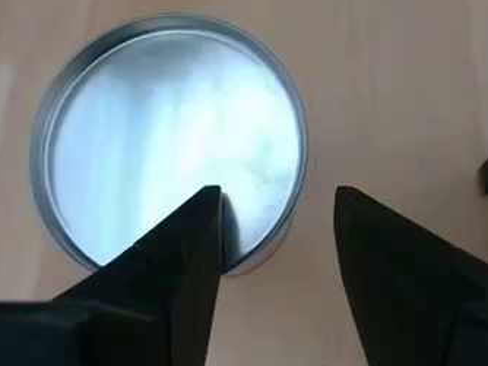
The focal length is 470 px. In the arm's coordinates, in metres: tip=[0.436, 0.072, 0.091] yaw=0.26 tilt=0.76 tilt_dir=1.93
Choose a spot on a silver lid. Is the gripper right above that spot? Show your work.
Silver lid: at (171, 117)
Going straight down, the gripper lands at: (275, 204)
Gap right in the picture ≈ -0.025 m
Gap up in the picture ≈ 0.022 m
Picture right, in the arm's axes = (cos(yaw), sin(yaw)) = (cos(0.26), sin(0.26)) = (0.966, 0.257)
Picture up, in the arm's axes = (-sin(yaw), cos(yaw)) = (-0.257, 0.966)
Move = gap right × picture right + gap up × picture up = -0.025 × (0.966, 0.257) + 0.022 × (-0.257, 0.966) = (-0.030, 0.015) m
New position = tip + move = (0.436, 0.072) + (-0.030, 0.015) = (0.406, 0.087) m
Distance to move = √((-0.030)² + 0.015²) = 0.034 m
Lined up (within 0.02 m)? 0.034 ≥ 0.02, so no
